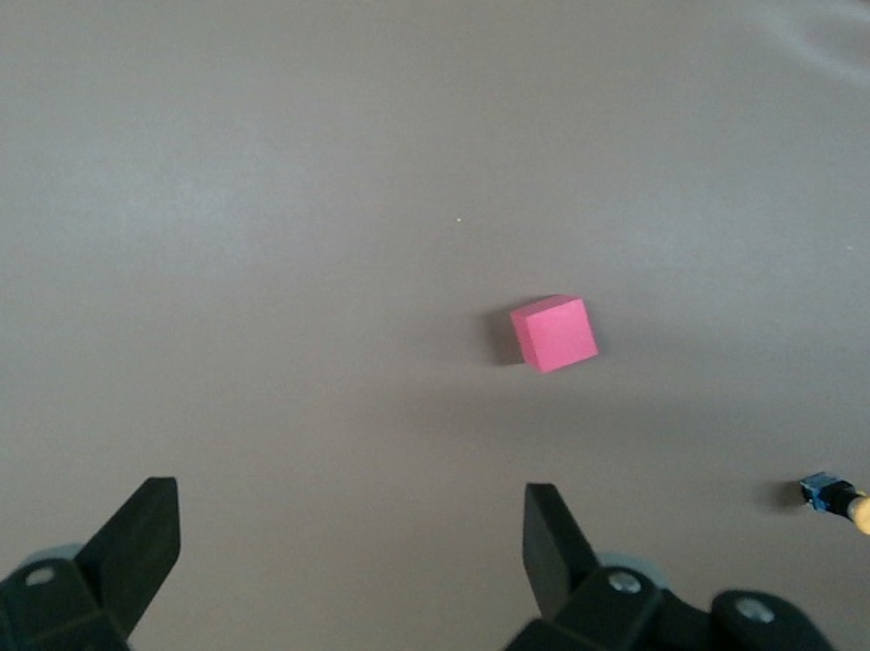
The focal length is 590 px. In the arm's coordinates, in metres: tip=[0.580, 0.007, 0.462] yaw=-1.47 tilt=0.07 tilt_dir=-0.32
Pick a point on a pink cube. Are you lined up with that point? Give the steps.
Pink cube: at (554, 333)
Where the gripper would land: (367, 343)
Offset right in the image ~ 0.185 m
Offset up in the image ~ 0.010 m
Image right, in the arm's axes = (cos(yaw), sin(yaw)) = (cos(-1.47), sin(-1.47)) = (0.101, -0.995)
Image up, in the arm's axes = (-sin(yaw), cos(yaw)) = (0.995, 0.101)
Move = offset right * image right + offset up * image up = 0.185 * (0.101, -0.995) + 0.010 * (0.995, 0.101) = (0.029, -0.183) m
New position = tip + move = (0.580, 0.007) + (0.029, -0.183) = (0.609, -0.176) m
Length of the move = sqrt(0.029**2 + (-0.183)**2) = 0.185 m
Lined up (within 0.02 m)? 0.185 >= 0.02, so no
